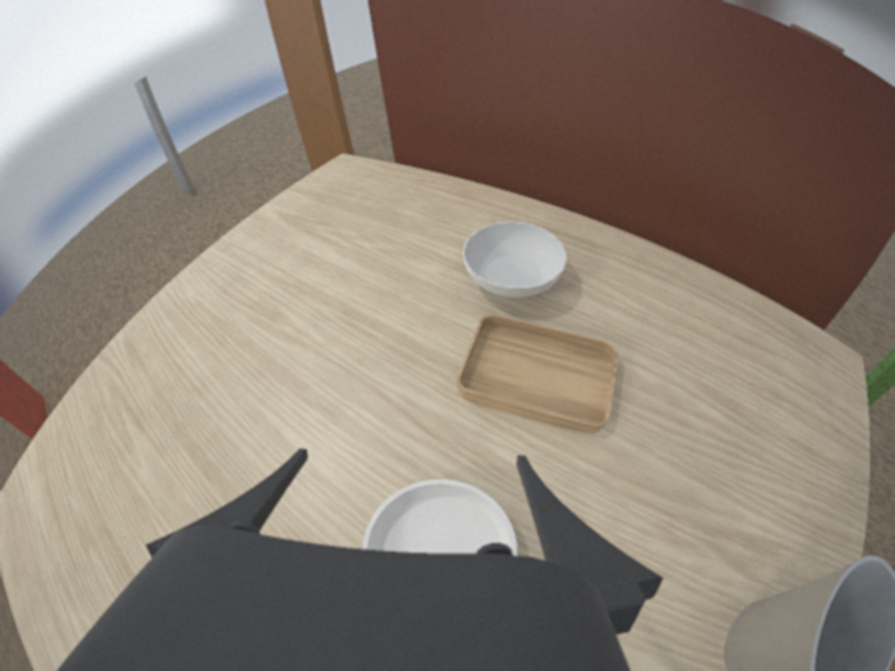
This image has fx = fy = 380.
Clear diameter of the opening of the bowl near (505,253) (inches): 4
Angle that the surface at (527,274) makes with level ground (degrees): 0
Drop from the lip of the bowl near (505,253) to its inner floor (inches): 1
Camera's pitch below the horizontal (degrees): 52
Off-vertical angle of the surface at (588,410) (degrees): 90
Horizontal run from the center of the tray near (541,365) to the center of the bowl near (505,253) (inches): 4
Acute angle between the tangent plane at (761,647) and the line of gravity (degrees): 8
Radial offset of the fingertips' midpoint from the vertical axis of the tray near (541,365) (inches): 5
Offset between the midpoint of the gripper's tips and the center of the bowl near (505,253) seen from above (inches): 9
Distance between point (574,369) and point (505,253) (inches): 6
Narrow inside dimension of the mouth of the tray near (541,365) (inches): 3
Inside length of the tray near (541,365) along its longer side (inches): 4
